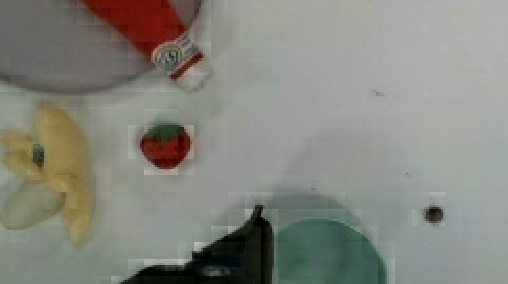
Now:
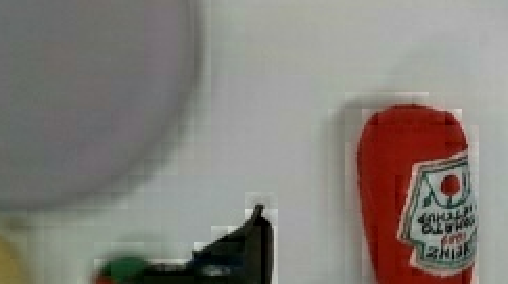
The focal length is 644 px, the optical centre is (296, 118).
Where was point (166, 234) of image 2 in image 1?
out of view
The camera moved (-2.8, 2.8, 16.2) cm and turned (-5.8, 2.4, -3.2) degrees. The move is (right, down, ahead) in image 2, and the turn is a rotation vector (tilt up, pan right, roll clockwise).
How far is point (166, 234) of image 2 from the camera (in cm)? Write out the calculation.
Same point in image 1: out of view, so can't triangulate
Estimated depth ≈ 41.8 cm
